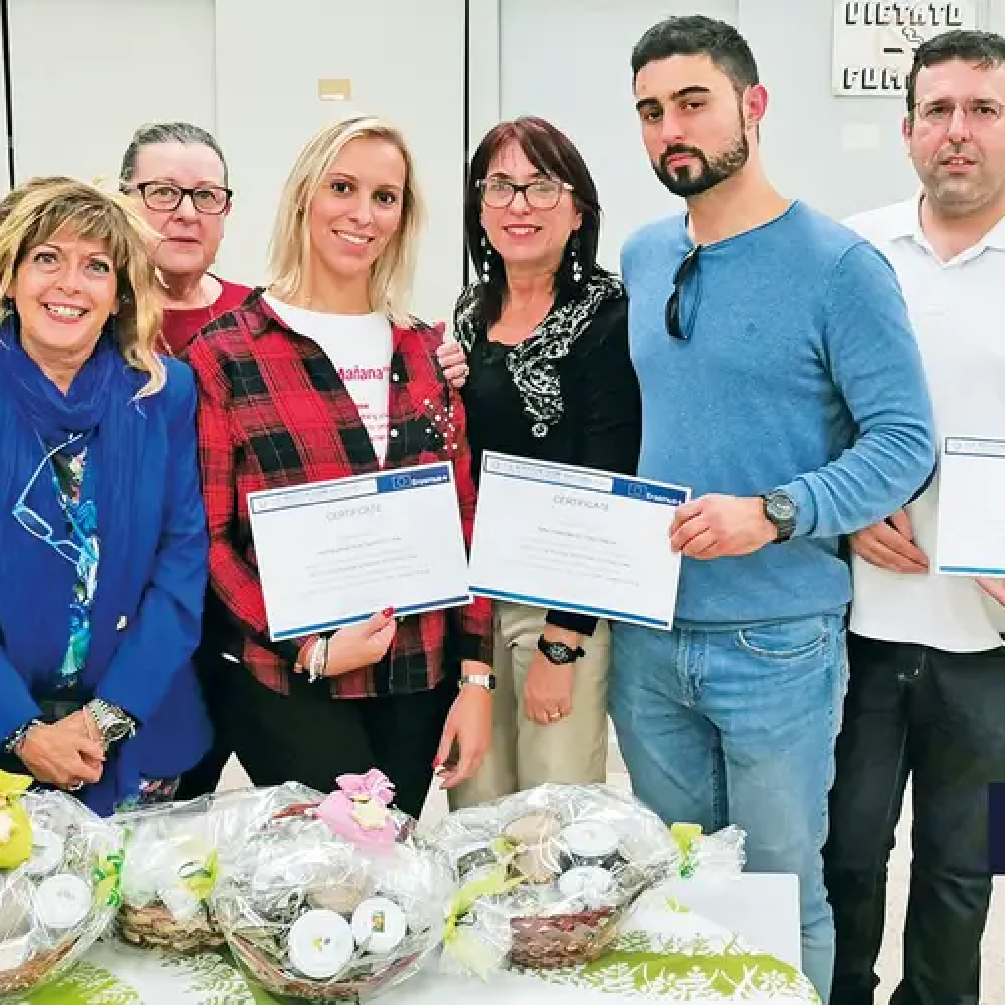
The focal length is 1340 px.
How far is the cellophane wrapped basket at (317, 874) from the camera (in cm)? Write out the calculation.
Edges: (211, 889), (451, 889)
Real size ≈ 22.8 cm
Apparent size = 451 - 211 = 240 px
Depth = focal length · real size / apparent size = 1340 · 22.8 / 240 = 127.3 cm
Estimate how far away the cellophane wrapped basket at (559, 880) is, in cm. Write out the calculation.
Edges: (438, 850), (680, 850)
Real size ≈ 24.9 cm
Apparent size = 680 - 438 = 242 px
Depth = focal length · real size / apparent size = 1340 · 24.9 / 242 = 137.9 cm
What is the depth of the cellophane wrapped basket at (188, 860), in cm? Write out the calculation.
Edges: (193, 800), (193, 953)
Real size ≈ 15.4 cm
Apparent size = 953 - 800 = 153 px
Depth = focal length · real size / apparent size = 1340 · 15.4 / 153 = 134.9 cm
